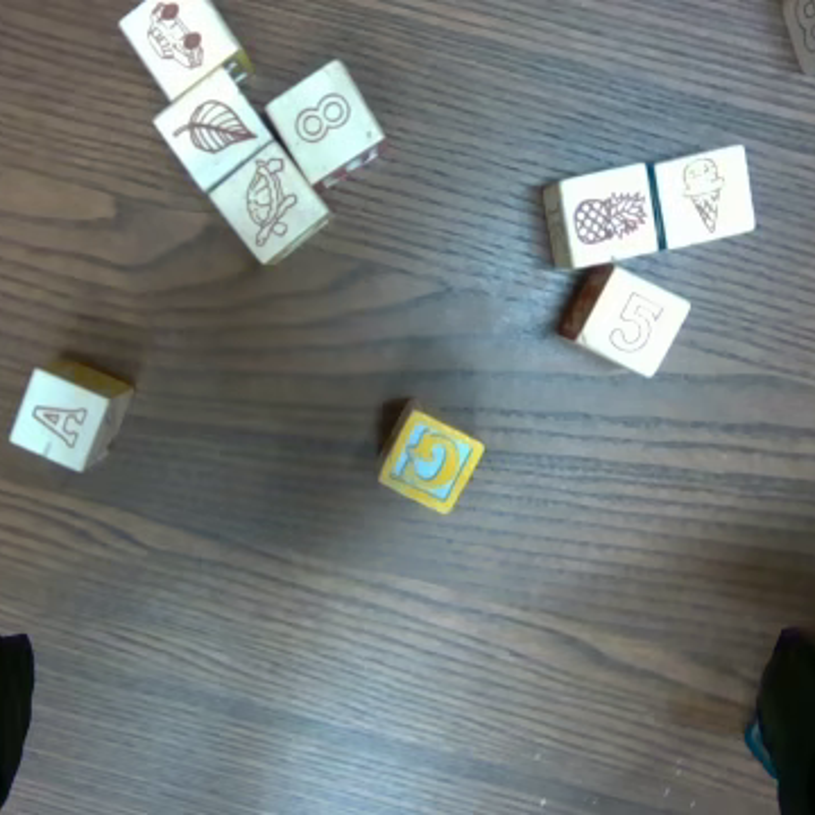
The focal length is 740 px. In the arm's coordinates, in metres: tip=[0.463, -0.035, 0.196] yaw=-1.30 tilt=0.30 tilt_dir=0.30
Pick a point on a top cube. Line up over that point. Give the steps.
Top cube: at (179, 35)
Going straight down, the gripper lands at: (369, 417)
Offset right in the picture ≈ -0.065 m
Offset up in the picture ≈ 0.133 m
Picture right, in the arm's axes = (cos(yaw), sin(yaw)) = (cos(-1.30), sin(-1.30)) = (0.267, -0.964)
Picture up, in the arm's axes = (-sin(yaw), cos(yaw)) = (0.964, 0.267)
Move = offset right × picture right + offset up × picture up = -0.065 × (0.267, -0.964) + 0.133 × (0.964, 0.267) = (0.111, 0.098) m
New position = tip + move = (0.463, -0.035) + (0.111, 0.098) = (0.574, 0.063) m
Distance to move = √(0.111² + 0.098²) = 0.148 m
Lined up to begin with (within 0.02 m)? 0.148 ≥ 0.02, so no
